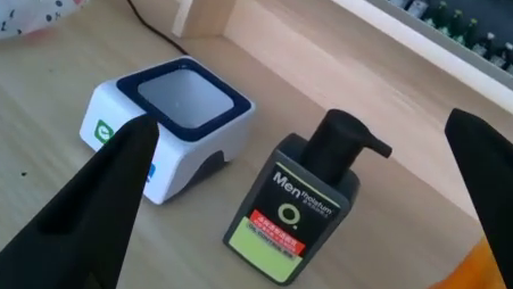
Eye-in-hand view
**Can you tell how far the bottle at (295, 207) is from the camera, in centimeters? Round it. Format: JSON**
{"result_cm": 24}

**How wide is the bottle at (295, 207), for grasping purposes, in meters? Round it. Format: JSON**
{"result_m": 0.06}

